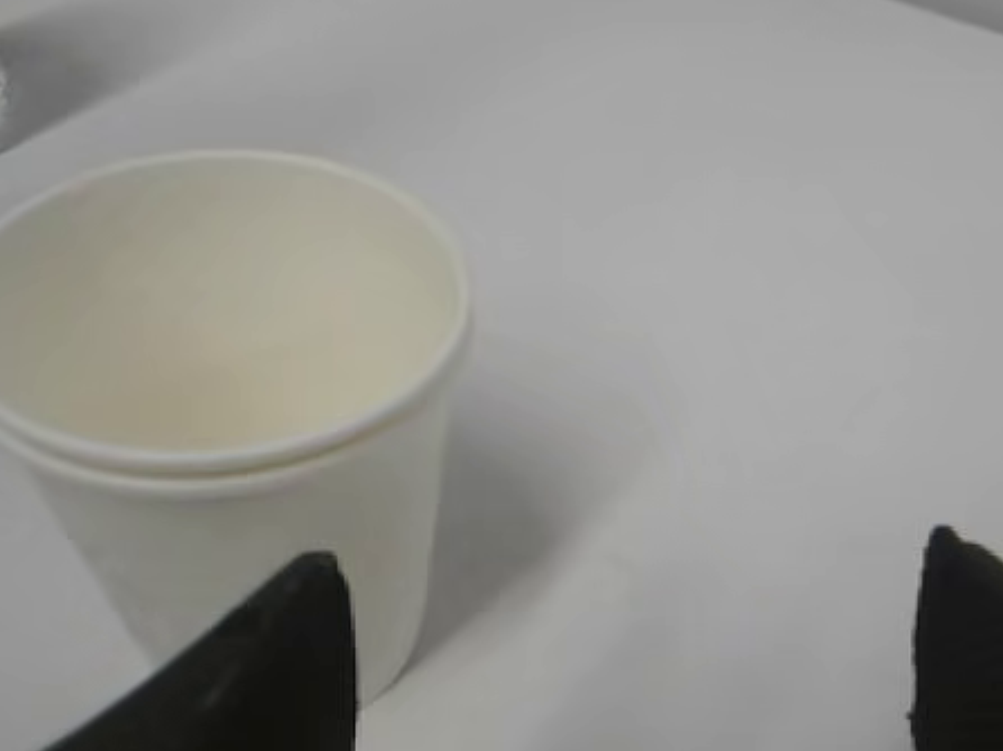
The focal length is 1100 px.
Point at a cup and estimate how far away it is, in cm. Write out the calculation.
Position in the image: (210, 342)
Edges: (150, 653), (232, 152)
Span in the image = sqrt((232 - 150)^2 + (653 - 152)^2) = 508 px
Physical span ≈ 8.5 cm
Depth = focal length * physical span / span in the image = 1100 * 8.5 / 508 = 18.4 cm
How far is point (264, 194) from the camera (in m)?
0.188
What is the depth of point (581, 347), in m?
0.293
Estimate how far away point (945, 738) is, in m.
0.112
